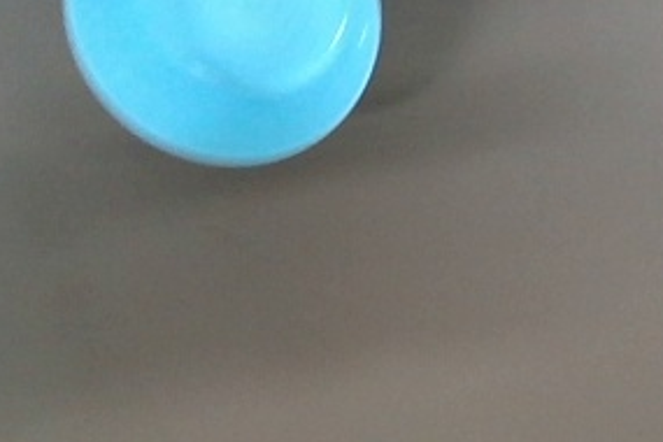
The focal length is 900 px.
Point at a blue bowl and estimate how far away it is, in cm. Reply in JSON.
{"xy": [222, 8], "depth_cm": 38.2}
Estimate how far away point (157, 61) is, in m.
0.38
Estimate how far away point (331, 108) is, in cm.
36.7
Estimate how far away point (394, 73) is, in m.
0.40
